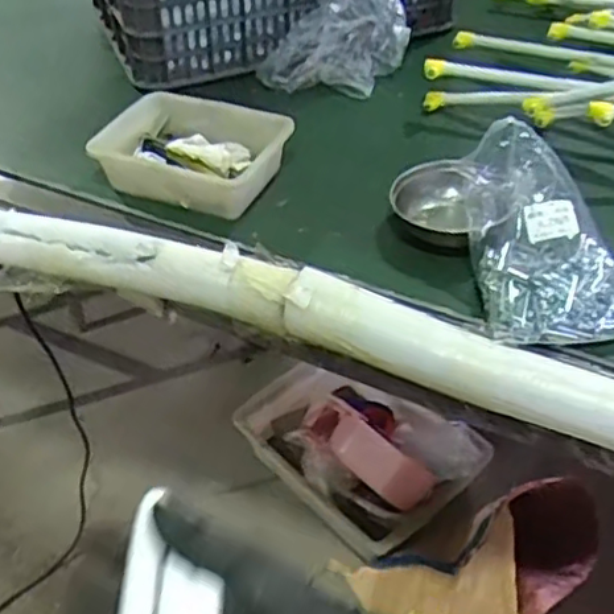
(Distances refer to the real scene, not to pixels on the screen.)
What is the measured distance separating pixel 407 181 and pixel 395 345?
0.28m

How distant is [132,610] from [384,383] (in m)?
0.54

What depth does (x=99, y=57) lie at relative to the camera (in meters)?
1.35

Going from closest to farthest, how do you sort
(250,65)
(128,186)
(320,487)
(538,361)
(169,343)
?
(538,361) → (128,186) → (250,65) → (320,487) → (169,343)

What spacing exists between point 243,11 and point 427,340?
0.67 metres

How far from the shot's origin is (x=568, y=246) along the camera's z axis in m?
0.88

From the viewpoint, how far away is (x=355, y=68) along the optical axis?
4.163 feet

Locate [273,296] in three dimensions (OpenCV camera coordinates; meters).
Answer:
(-0.038, -0.012, 0.882)

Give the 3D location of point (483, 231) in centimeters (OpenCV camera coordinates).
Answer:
(21.4, -9.1, 93.9)

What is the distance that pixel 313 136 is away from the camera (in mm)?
1156

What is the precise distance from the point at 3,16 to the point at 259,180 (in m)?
0.75

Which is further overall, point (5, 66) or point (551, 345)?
point (5, 66)

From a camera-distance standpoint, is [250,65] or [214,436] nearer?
[250,65]

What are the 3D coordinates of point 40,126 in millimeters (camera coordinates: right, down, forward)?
(-443, -301, 1262)

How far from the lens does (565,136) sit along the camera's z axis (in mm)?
1162

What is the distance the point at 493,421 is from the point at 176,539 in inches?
20.86

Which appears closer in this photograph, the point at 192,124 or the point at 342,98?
the point at 192,124

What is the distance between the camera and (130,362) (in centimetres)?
207.7

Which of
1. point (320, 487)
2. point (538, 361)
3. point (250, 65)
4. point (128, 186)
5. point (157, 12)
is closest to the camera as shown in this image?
point (538, 361)

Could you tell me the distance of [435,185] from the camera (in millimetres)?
1031

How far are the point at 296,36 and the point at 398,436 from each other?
3.118ft

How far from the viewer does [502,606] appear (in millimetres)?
1163

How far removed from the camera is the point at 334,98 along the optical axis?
1225 millimetres
